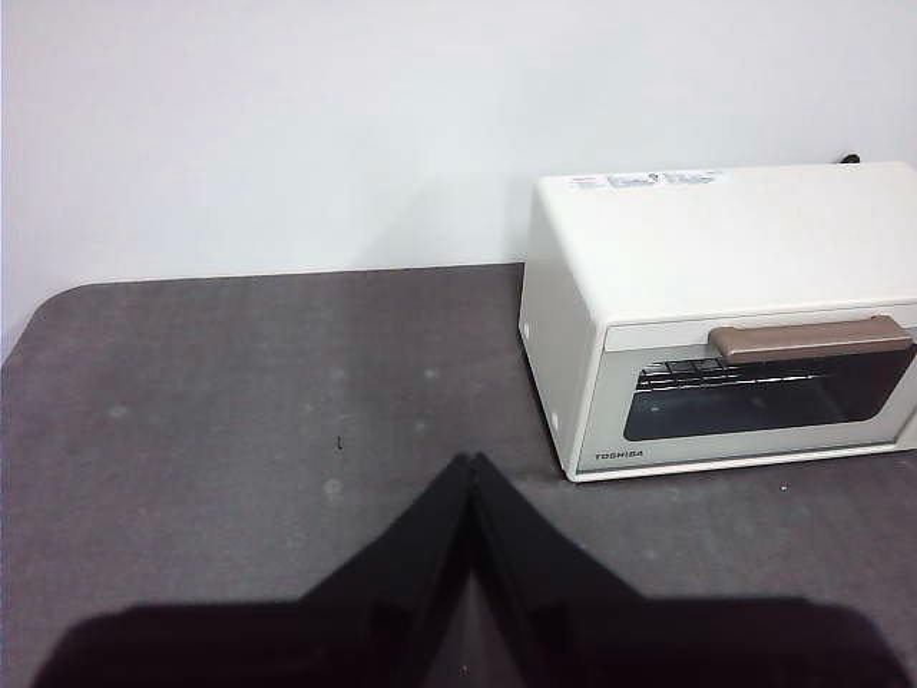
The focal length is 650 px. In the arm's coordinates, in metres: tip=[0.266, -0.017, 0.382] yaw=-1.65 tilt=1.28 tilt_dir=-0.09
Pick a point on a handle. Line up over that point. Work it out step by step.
Handle: at (742, 344)
Spot straight below the gripper: below the image
Offset right in the image: about 0.188 m
Offset up in the image: about 0.273 m
Image right, in the arm's axes = (cos(yaw), sin(yaw)) = (cos(-1.65), sin(-1.65)) = (-0.079, -0.997)
Image up, in the arm's axes = (-sin(yaw), cos(yaw)) = (0.997, -0.079)
Move = offset right * image right + offset up * image up = 0.188 * (-0.079, -0.997) + 0.273 * (0.997, -0.079) = (0.257, -0.209) m
New position = tip + move = (0.266, -0.017) + (0.257, -0.209) = (0.523, -0.226) m
Length of the move = sqrt(0.257^2 + (-0.209)^2) = 0.331 m
Lined up before the move (within 0.02 m)? 0.331 >= 0.02, so no
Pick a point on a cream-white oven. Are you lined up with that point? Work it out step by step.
Cream-white oven: at (718, 318)
Spot straight below the gripper: below the image
Offset right in the image: about 0.174 m
Offset up in the image: about 0.289 m
Image right, in the arm's axes = (cos(yaw), sin(yaw)) = (cos(-1.65), sin(-1.65)) = (-0.079, -0.997)
Image up, in the arm's axes = (-sin(yaw), cos(yaw)) = (0.997, -0.079)
Move = offset right * image right + offset up * image up = 0.174 * (-0.079, -0.997) + 0.289 * (0.997, -0.079) = (0.274, -0.196) m
New position = tip + move = (0.266, -0.017) + (0.274, -0.196) = (0.540, -0.213) m
Length of the move = sqrt(0.274^2 + (-0.196)^2) = 0.337 m
Lined up (within 0.02 m)? 0.337 >= 0.02, so no
